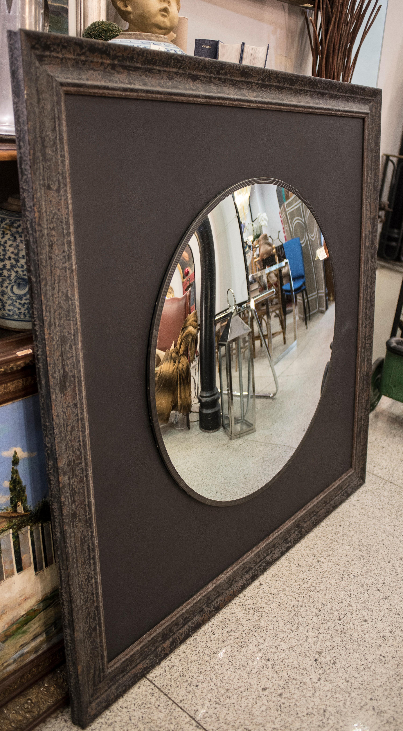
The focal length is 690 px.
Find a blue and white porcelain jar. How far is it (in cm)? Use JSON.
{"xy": [147, 41], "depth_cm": 146.4}
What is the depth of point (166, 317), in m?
1.468
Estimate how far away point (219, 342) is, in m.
1.614
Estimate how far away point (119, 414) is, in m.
1.442
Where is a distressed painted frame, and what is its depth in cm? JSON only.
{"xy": [65, 348], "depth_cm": 130.5}
